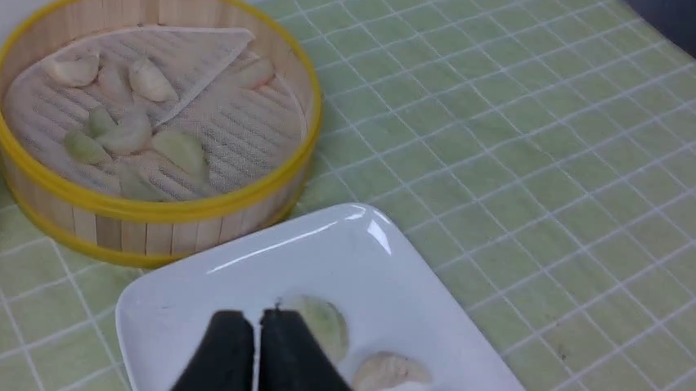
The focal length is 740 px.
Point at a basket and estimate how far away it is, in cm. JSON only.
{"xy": [127, 231], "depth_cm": 52.1}
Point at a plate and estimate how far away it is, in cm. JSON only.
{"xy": [337, 256], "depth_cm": 57.0}
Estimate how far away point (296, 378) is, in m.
0.092
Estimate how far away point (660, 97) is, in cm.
75.4
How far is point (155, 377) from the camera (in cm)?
48.8
